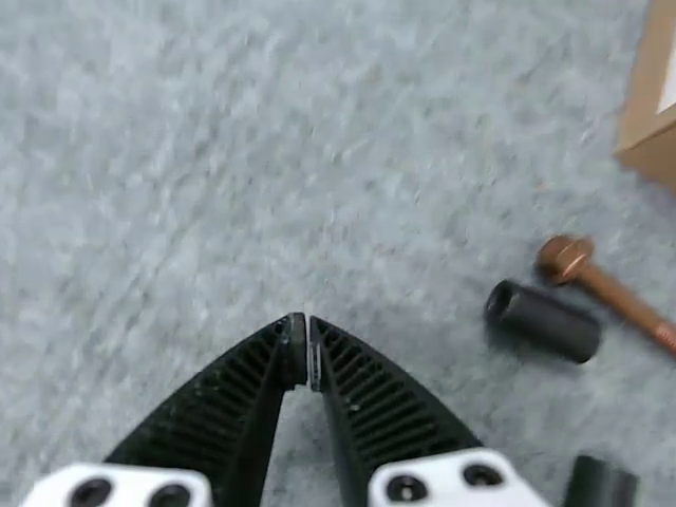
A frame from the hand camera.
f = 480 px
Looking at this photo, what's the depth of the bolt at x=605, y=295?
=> 0.163 meters.
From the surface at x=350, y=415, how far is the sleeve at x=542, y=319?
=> 0.086 meters.
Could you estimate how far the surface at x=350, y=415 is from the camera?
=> 0.093 meters.
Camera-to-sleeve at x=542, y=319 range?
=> 0.150 meters.
